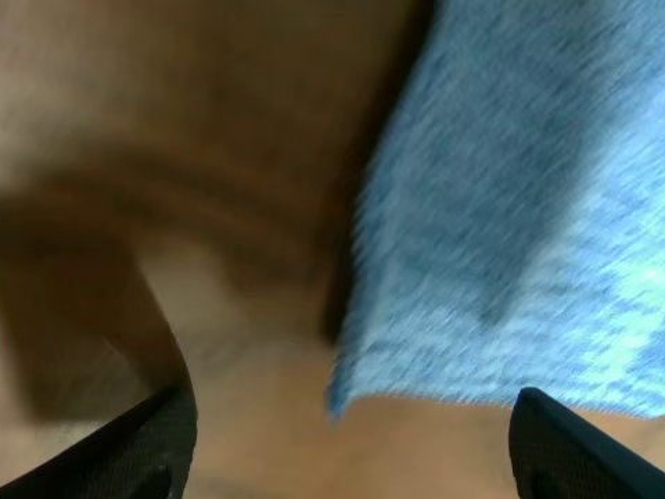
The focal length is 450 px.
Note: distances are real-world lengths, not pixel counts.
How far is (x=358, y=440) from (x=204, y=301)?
0.204 ft

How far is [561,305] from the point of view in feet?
0.390

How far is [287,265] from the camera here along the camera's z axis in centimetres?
9.2

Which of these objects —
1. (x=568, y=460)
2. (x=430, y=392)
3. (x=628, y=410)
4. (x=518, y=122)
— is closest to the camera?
(x=568, y=460)

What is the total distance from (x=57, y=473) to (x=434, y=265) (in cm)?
7.5

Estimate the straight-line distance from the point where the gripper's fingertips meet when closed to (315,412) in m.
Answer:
0.020

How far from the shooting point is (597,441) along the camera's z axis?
6.7 cm

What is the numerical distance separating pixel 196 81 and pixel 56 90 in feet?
0.065

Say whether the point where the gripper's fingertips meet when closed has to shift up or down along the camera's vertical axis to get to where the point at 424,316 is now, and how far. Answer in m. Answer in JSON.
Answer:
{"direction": "up", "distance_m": 0.018}

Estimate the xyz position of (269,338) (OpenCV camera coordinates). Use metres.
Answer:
(-0.014, 0.019, 0.098)

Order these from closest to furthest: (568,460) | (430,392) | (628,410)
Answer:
(568,460) → (430,392) → (628,410)

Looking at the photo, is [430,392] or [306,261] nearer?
[306,261]

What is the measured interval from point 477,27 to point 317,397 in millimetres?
88

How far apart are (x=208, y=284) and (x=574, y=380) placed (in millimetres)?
116

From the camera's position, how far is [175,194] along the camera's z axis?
0.079 meters

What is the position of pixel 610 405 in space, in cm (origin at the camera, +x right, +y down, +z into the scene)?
(9.6, 5.4, 15.1)

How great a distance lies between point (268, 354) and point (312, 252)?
1.00 inches

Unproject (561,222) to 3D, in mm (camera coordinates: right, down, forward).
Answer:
(55, -7, 106)

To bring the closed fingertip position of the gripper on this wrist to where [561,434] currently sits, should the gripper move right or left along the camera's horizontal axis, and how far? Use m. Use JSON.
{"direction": "right", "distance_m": 0.035}

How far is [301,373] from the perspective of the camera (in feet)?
0.346

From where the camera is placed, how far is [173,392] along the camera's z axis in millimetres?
90

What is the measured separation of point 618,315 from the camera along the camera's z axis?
131 millimetres

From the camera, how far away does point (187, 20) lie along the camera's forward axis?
6.9 cm

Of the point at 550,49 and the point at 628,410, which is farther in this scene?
the point at 628,410

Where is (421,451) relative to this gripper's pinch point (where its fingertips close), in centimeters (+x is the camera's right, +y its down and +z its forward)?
(2.5, 2.7, 4.0)

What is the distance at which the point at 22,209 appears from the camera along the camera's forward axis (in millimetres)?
72
